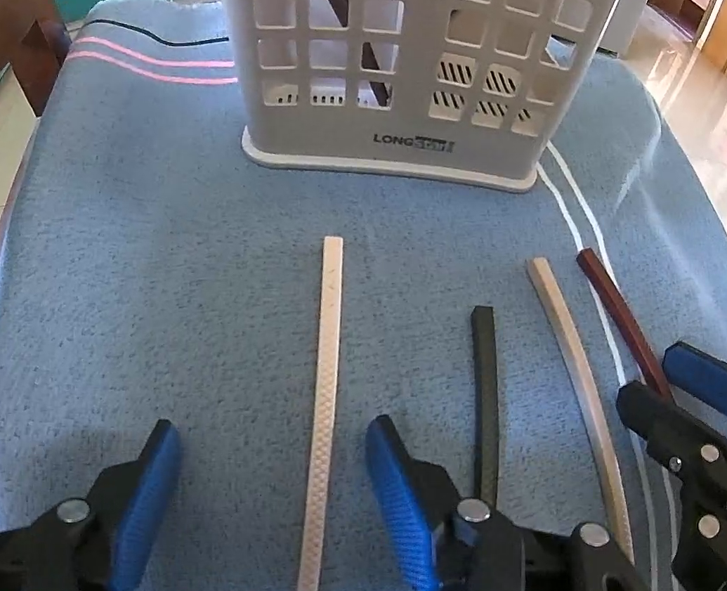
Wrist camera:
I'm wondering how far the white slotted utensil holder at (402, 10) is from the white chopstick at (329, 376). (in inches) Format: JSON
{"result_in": 4.7}
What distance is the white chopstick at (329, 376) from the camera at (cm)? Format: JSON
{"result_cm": 13.2}
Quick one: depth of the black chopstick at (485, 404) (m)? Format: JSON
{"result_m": 0.132}
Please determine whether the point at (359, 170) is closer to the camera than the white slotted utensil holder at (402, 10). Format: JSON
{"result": false}
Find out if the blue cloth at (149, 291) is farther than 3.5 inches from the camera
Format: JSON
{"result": true}
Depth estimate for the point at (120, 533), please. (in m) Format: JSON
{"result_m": 0.062}
